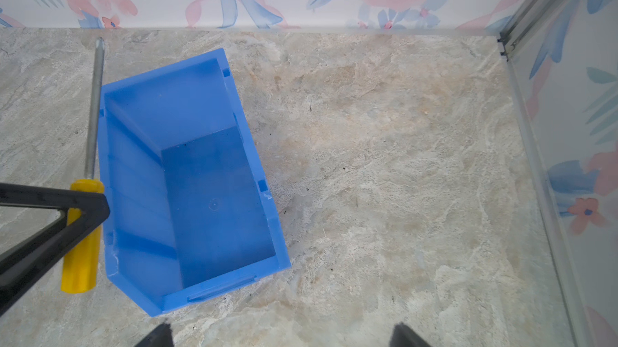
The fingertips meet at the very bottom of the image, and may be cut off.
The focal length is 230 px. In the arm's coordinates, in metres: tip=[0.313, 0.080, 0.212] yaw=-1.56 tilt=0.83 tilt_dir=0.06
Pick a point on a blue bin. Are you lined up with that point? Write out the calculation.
Blue bin: pixel (193, 234)
Spot straight below the gripper: (291, 311)
Offset right in the picture ~ -0.130 m
Offset up in the picture ~ 0.091 m
Picture right, in the arm's axes = (cos(yaw), sin(yaw)) = (cos(-1.56), sin(-1.56)) = (0.011, -1.000)
Picture up, in the arm's axes = (-sin(yaw), cos(yaw)) = (1.000, 0.011)
Move = offset right * picture right + offset up * picture up = -0.130 * (0.011, -1.000) + 0.091 * (1.000, 0.011) = (0.090, 0.131) m
Target = tip + move = (0.313, 0.080) + (0.090, 0.131) = (0.403, 0.211) m
Distance to move = sqrt(0.090**2 + 0.131**2) = 0.159 m
Lined up (within 0.02 m)? 0.159 >= 0.02, so no
